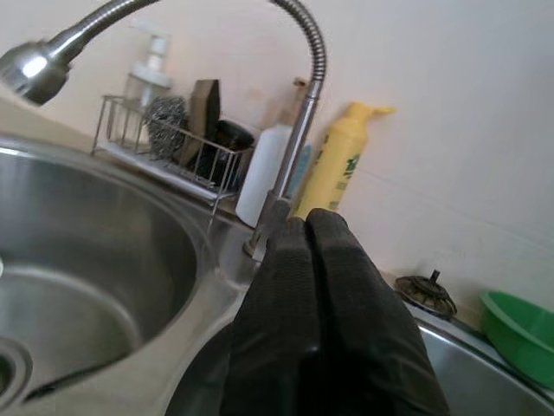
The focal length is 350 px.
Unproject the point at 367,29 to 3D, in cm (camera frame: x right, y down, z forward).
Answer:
(10.9, -20.7, 41.7)

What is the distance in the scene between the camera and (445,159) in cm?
42.2

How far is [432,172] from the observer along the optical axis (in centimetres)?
42.8

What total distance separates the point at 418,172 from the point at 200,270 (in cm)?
28.6

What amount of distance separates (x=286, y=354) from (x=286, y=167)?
0.298 metres

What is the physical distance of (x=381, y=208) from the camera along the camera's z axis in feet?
1.471

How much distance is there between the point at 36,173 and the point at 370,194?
41.0cm

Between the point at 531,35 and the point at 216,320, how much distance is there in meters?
0.437

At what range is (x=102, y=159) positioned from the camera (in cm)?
46.5

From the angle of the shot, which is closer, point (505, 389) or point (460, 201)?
point (505, 389)

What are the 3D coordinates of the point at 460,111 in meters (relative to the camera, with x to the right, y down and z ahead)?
(0.216, -0.108, 0.410)

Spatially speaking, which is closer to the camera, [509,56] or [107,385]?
[107,385]

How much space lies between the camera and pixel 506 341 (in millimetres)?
353

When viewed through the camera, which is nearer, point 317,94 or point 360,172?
point 317,94

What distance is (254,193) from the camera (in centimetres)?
42.4

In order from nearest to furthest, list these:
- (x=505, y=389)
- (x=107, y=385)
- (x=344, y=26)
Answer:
(x=107, y=385) → (x=505, y=389) → (x=344, y=26)

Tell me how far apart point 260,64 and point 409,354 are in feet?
1.469

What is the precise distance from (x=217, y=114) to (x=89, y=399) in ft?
1.093

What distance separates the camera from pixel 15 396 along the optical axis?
34.4 centimetres

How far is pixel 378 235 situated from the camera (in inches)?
17.93

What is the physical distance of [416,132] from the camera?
423 mm

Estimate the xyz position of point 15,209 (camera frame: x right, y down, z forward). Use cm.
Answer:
(-30.8, 0.7, 41.3)

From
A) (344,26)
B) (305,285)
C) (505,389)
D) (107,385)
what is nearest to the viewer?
(305,285)
